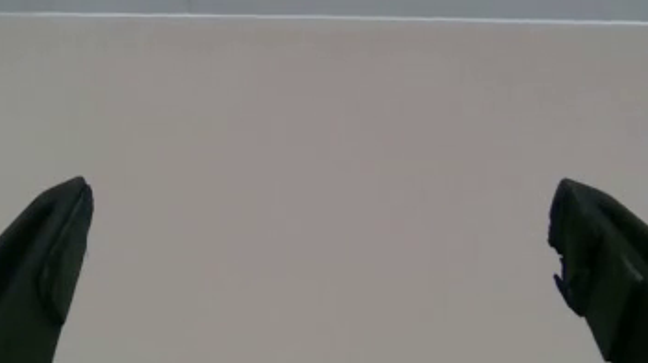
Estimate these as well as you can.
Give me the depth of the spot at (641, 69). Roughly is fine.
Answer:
23 inches
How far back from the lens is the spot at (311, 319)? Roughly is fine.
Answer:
14 inches
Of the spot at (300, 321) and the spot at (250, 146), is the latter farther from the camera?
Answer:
yes
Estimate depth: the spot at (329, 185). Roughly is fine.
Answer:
17 inches
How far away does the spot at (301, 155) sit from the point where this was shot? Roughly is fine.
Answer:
18 inches
